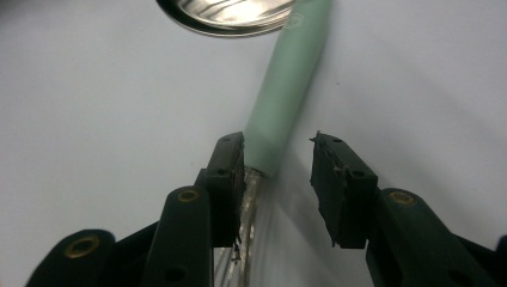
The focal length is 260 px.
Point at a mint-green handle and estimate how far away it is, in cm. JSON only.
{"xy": [294, 57], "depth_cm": 14.3}
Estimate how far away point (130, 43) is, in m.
0.18
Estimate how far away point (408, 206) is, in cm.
6.5
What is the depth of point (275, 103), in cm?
13.9
